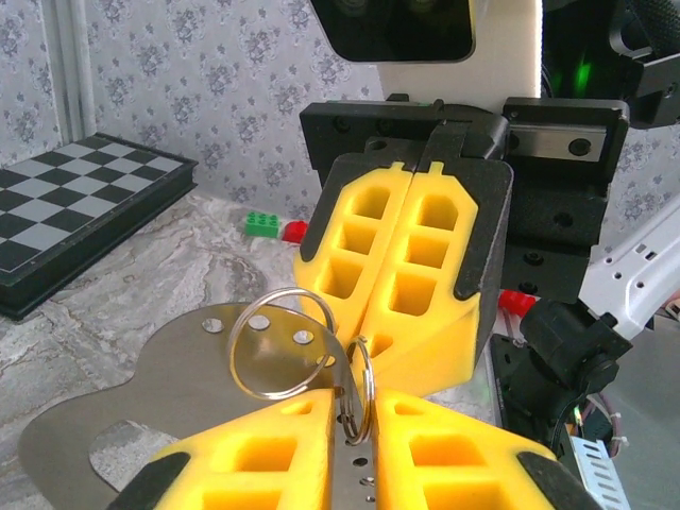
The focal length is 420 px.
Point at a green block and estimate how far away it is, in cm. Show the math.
Location: (260, 225)
Opposite edges: (245, 222), (278, 228)
Span in pixels = √((278 - 245)² + (228 - 222)²) = 34 px
Physical span ≈ 4.8 cm
Distance = focal length · physical span / span in pixels = 420 · 4.8 / 34 = 59.3 cm
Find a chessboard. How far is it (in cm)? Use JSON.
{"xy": [74, 201], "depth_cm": 51.2}
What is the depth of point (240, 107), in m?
0.68
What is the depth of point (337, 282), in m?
0.12
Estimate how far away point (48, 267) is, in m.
0.42
